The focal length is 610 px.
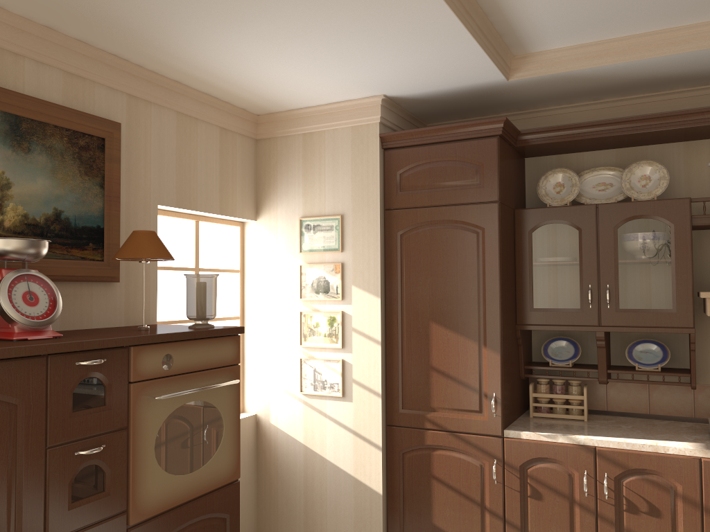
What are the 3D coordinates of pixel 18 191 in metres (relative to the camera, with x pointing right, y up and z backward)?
(-1.22, 0.27, -2.23)

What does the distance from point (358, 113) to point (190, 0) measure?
50.0 inches

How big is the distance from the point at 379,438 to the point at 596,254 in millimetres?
1417

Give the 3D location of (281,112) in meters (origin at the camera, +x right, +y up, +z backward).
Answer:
(-0.41, 0.86, -3.43)

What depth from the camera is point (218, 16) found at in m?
2.24

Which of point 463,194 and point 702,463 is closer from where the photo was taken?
point 702,463

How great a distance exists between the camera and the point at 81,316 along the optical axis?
2.48 meters

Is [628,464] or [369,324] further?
[369,324]

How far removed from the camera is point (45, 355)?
5.91 ft

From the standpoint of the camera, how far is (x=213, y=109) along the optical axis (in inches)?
126

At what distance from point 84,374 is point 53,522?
1.42ft

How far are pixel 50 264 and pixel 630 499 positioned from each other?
101 inches

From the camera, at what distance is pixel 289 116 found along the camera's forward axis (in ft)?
11.2

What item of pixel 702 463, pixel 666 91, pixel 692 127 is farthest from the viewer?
pixel 666 91

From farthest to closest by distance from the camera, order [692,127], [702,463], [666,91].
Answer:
[666,91]
[692,127]
[702,463]

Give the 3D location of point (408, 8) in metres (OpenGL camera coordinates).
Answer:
(0.19, 0.92, -2.19)

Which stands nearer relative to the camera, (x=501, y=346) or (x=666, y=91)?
(x=501, y=346)

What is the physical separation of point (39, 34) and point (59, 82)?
18cm

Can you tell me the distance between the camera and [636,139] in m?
3.06

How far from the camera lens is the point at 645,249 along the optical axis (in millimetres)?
2914

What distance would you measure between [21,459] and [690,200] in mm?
2842

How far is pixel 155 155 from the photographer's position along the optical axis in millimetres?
2855

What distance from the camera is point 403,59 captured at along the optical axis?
2.68 m
